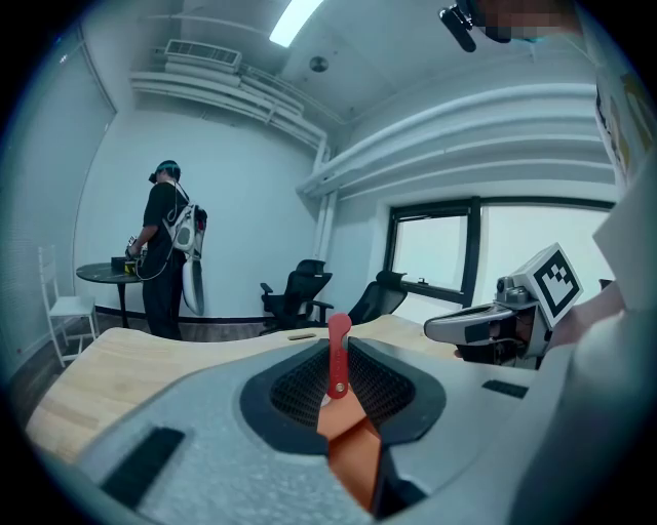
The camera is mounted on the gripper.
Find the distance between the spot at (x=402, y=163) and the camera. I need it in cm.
approximately 123.5 centimeters
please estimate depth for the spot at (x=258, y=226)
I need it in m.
approximately 1.902 meters
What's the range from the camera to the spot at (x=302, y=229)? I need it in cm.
approximately 230.5 centimeters
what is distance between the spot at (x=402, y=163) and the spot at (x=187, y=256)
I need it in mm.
approximately 1916 millimeters
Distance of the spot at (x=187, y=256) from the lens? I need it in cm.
approximately 83.1 centimeters
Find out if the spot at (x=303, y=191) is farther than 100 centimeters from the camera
yes
